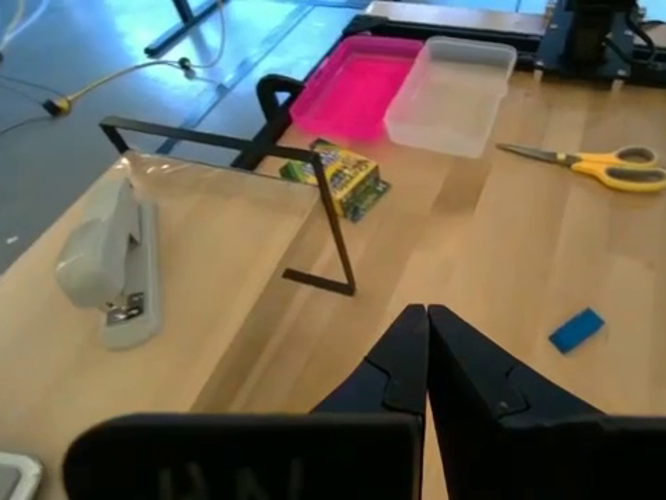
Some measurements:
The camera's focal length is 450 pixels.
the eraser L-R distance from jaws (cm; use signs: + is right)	16
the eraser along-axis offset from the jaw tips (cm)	26
